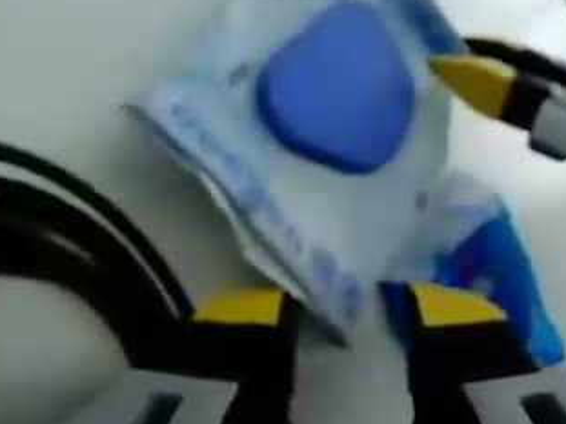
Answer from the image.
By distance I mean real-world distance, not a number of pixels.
Can you estimate how far the spot at pixel (281, 255) is from the spot at pixel (335, 62)? 9.3 cm
What is the direct line distance between the spot at pixel (195, 264) and the spot at pixel (421, 37)? 19.1 cm
Which of the spot at pixel (195, 264) and the spot at pixel (421, 37) is at the front, depth-wise? The spot at pixel (195, 264)
